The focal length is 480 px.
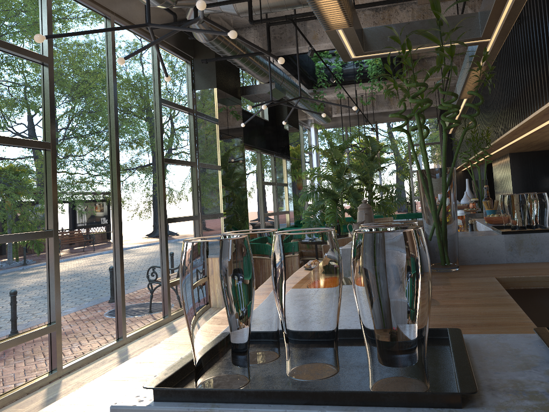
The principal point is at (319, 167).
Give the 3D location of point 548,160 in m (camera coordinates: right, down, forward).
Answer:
(3.87, -0.12, 8.04)

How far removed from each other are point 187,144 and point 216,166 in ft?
1.76

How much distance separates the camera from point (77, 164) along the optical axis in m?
4.85

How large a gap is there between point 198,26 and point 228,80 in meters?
2.18

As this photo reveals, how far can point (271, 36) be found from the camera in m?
7.97

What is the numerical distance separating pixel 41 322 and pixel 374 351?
181 inches

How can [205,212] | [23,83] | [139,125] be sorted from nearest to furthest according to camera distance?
[23,83] < [139,125] < [205,212]

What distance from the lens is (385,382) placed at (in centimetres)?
59

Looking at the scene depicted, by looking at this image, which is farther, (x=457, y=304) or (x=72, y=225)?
(x=72, y=225)

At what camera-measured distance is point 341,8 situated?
85.5 inches

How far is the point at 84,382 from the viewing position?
417 centimetres

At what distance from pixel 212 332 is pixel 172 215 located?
6.29m

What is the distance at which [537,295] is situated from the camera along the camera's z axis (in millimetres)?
2478

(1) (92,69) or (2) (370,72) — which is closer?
(1) (92,69)

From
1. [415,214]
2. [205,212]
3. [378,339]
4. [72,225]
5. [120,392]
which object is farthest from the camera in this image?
[415,214]

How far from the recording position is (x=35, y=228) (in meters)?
4.27

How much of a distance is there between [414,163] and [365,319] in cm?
1445

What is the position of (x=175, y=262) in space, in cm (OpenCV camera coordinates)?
(-200, 130, 659)

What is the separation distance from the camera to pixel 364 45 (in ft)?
9.37

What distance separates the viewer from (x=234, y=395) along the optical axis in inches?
24.0

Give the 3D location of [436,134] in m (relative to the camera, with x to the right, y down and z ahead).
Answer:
(3.58, -1.03, 14.66)

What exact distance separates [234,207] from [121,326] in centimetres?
275

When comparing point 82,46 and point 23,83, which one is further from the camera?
point 82,46
